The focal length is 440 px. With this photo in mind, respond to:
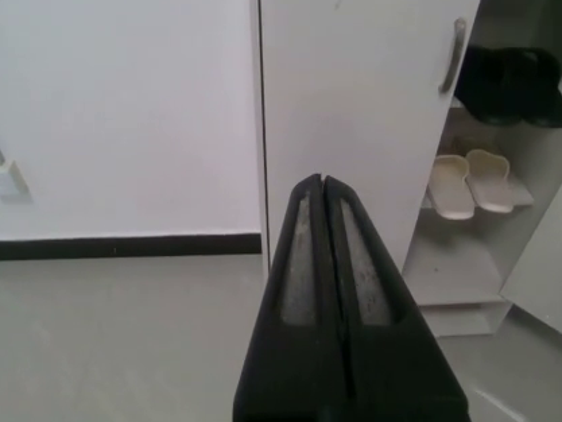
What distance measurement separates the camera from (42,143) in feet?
3.400

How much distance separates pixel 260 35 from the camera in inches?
21.39

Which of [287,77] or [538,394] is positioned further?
[538,394]

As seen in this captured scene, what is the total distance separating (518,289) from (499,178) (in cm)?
25.3

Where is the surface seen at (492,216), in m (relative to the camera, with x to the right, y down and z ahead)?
(0.521, 0.013, 1.080)

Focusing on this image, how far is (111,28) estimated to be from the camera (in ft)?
2.839

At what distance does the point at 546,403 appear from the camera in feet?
3.327

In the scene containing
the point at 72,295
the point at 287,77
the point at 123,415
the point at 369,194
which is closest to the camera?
the point at 287,77

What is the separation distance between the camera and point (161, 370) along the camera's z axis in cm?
106.9

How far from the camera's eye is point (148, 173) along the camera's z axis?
110.7 centimetres

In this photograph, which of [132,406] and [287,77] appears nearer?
[287,77]

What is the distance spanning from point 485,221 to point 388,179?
0.516m

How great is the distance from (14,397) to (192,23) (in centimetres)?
92.7

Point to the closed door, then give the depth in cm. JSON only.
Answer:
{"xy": [356, 96], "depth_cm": 63.1}

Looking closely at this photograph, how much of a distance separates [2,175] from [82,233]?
10.34 inches

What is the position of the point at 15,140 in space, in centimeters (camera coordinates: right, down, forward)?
(-61.6, -16.3, 102.8)

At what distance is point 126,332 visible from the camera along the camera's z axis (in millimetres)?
1136

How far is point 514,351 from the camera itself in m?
1.102
